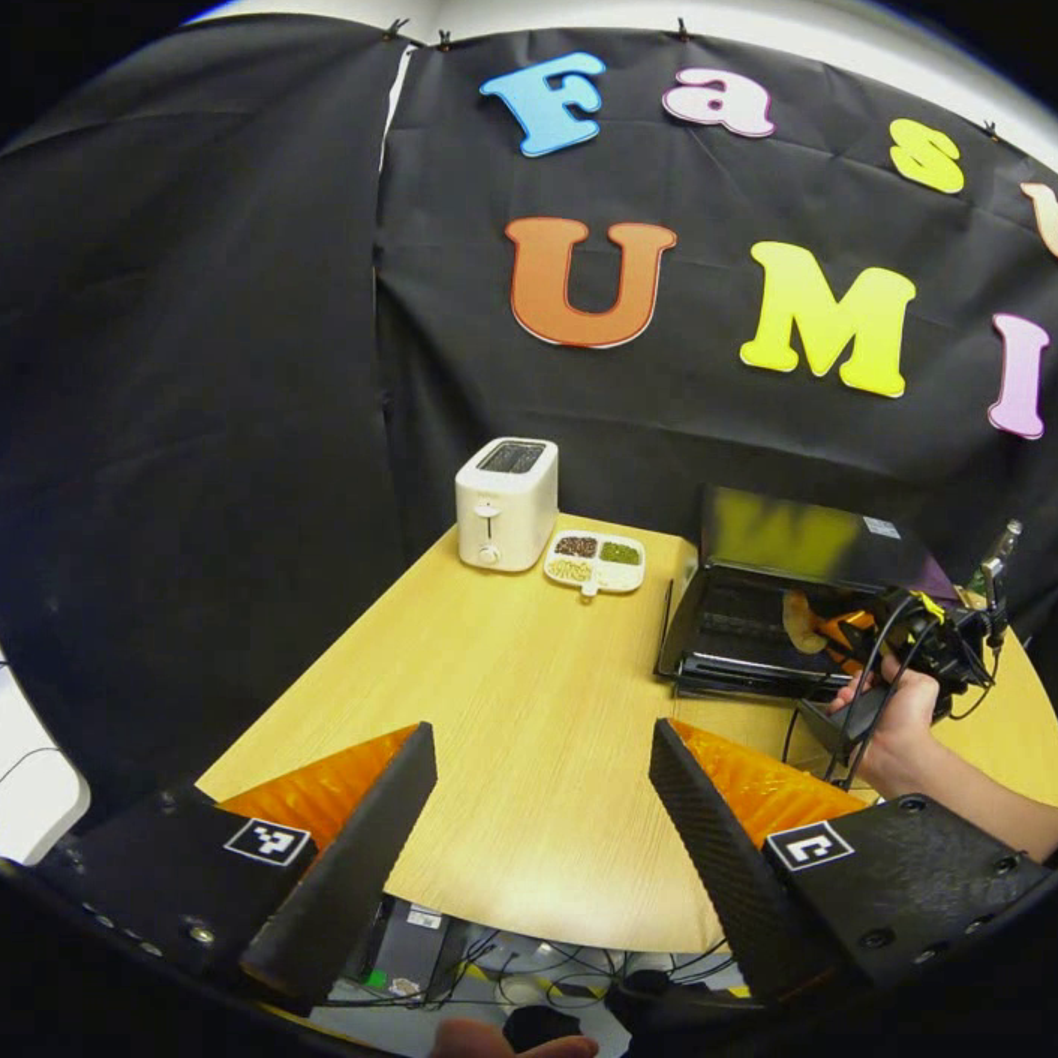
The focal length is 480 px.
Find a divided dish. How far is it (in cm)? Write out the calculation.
Location: (595, 561)
Edge pixels: (545, 558), (644, 572)
Size in pixels = √((644 − 545)² + (572 − 558)²) = 100 px
True size ≈ 14.5 cm
Distance from the camera = focal length × true size ÷ size in pixels = 480 × 14.5 ÷ 100 = 69.6 cm
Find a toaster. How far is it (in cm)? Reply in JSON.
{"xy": [507, 502], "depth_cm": 61.1}
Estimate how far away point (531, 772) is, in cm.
38.7
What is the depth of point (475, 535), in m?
0.644
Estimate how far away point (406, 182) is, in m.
0.634
